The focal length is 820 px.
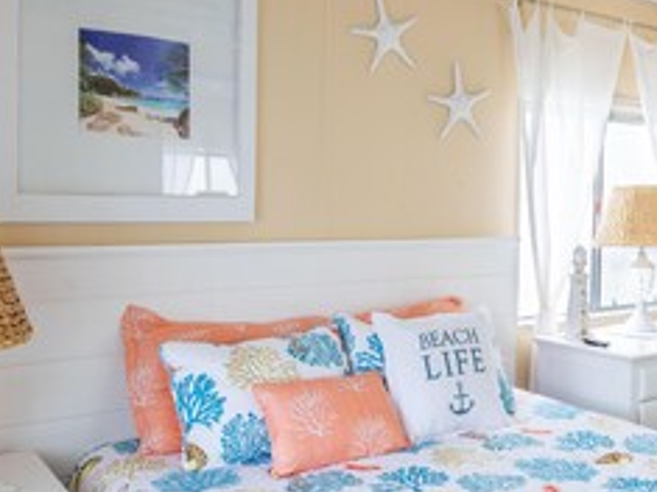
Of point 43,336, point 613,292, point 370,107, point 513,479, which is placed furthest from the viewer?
point 613,292

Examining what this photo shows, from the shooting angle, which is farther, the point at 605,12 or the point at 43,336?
the point at 605,12

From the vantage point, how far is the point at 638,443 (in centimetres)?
225

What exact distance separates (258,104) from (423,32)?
735mm

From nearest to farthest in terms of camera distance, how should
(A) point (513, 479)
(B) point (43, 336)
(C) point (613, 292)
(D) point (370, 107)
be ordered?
(A) point (513, 479)
(B) point (43, 336)
(D) point (370, 107)
(C) point (613, 292)

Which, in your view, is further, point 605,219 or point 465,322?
point 605,219

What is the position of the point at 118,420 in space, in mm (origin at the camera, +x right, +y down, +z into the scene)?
(-573, 506, 2603)

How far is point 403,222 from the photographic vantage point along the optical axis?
10.2ft

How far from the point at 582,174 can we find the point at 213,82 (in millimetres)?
1612

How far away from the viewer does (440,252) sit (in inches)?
122

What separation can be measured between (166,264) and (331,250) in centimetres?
56

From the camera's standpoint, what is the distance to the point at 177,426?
2363 millimetres

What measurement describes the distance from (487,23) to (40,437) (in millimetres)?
2126

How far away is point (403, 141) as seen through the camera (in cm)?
309

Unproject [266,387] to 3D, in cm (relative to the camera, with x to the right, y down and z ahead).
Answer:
(-14, 37, 226)

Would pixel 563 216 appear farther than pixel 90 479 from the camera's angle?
Yes

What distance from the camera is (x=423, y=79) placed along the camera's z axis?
3119mm

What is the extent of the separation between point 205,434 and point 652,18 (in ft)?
9.12

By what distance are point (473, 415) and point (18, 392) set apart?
125 centimetres

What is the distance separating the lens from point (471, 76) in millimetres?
3216

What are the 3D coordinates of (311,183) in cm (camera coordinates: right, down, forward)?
(-3, -22, 293)

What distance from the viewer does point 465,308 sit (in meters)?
2.96

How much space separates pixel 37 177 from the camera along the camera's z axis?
2535 millimetres
